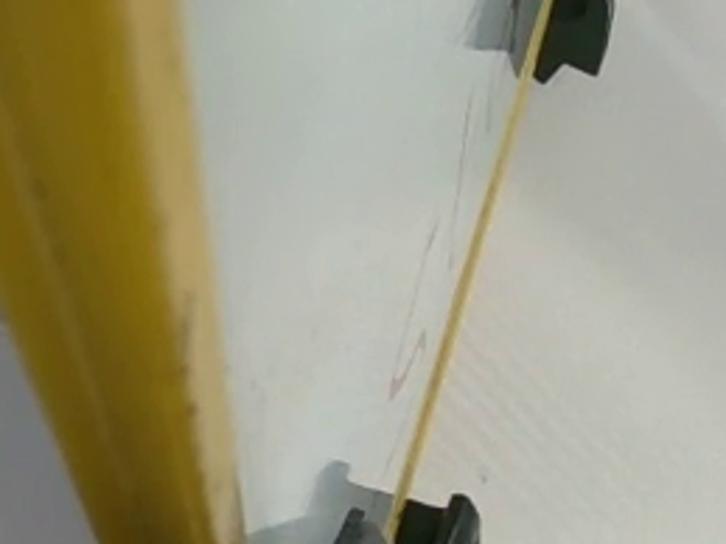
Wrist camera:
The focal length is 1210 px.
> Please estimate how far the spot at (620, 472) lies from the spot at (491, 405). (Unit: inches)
About 1.7 in.
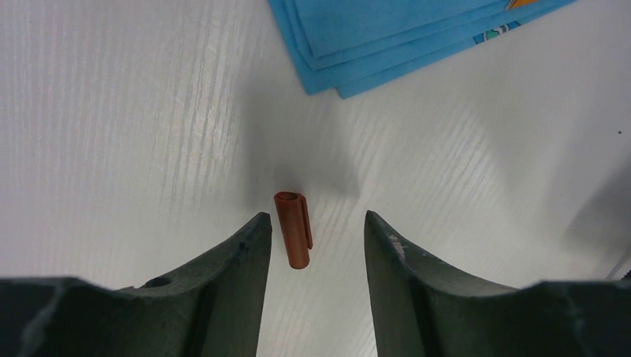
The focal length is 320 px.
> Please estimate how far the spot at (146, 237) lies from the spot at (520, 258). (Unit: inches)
About 8.2 in.
